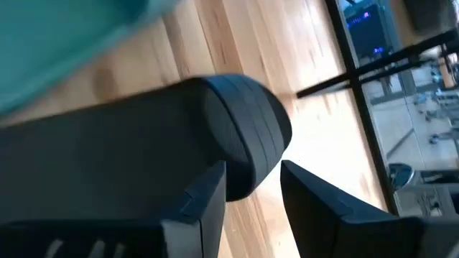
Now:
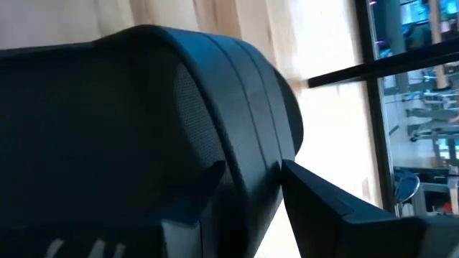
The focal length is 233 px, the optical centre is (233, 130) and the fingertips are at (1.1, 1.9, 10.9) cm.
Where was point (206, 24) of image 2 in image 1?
[218, 64]
